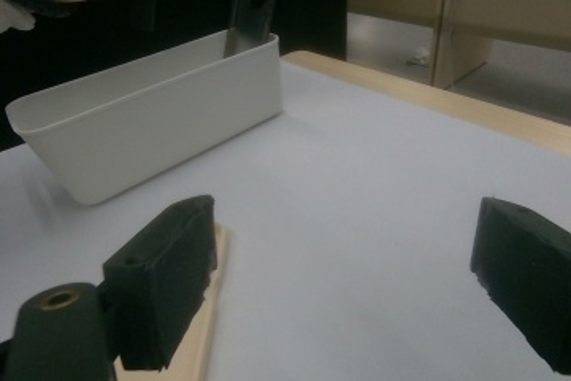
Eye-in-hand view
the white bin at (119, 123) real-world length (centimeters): 25.5
